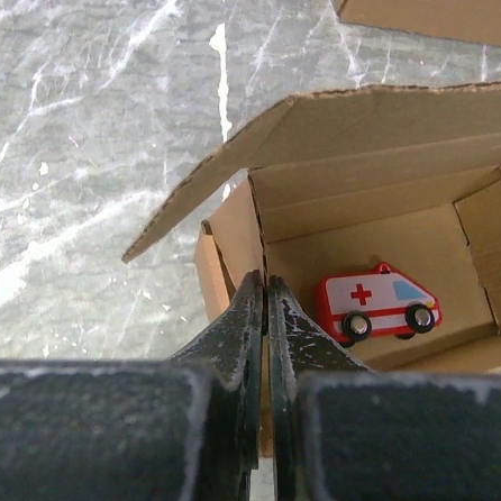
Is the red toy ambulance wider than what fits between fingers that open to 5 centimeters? no
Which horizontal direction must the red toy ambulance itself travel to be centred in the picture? left
